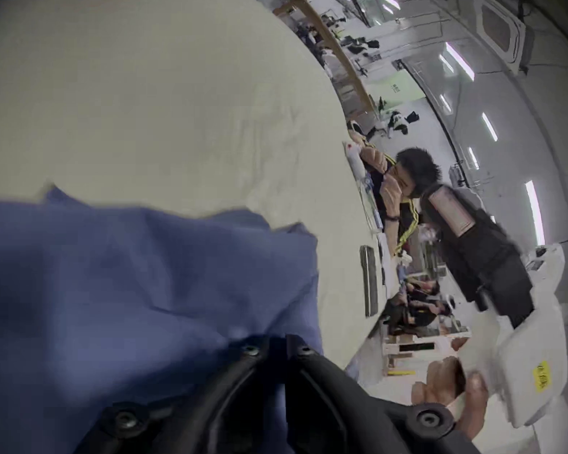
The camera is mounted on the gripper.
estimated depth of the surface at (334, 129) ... 20.4 in
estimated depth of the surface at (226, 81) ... 7.2 in
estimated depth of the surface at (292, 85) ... 13.8 in
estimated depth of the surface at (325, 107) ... 20.8 in
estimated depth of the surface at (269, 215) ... 7.6 in
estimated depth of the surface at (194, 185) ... 5.1 in
